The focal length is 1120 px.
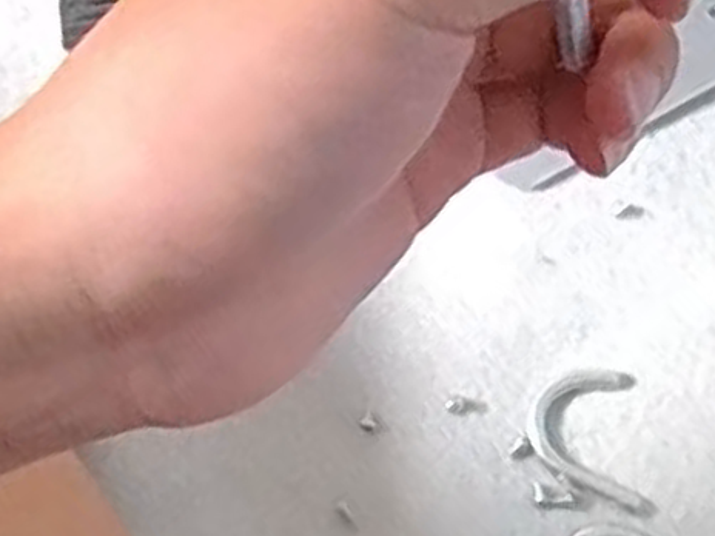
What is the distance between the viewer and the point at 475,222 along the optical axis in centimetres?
37.3

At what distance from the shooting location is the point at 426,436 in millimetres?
352

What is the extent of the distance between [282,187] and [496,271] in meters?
0.23

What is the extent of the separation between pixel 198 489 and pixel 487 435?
91mm

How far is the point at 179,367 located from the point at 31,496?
0.383 ft

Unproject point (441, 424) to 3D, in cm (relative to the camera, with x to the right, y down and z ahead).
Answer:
(2.6, 4.9, 35.3)

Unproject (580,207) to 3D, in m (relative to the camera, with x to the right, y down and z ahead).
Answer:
(0.076, -0.021, 0.378)

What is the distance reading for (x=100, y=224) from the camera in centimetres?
14.8

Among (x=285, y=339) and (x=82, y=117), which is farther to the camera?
(x=285, y=339)

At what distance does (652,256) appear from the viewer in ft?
1.22

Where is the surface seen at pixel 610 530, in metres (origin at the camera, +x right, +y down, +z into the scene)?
(0.077, 0.079, 0.338)

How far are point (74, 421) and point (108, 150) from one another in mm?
45

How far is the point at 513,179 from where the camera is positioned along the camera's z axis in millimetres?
378

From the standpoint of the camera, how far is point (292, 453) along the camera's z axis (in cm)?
35.0

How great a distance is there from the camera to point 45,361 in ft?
0.53

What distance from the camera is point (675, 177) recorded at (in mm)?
379

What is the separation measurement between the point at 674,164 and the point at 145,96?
0.27 m

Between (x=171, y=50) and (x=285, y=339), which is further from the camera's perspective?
(x=285, y=339)

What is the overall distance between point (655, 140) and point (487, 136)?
192mm

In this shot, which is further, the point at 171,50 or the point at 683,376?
the point at 683,376

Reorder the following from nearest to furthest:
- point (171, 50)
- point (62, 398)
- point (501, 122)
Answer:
point (171, 50) < point (62, 398) < point (501, 122)

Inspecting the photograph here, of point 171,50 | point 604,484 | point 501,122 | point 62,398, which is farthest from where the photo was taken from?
point 604,484

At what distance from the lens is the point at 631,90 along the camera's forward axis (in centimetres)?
17.8
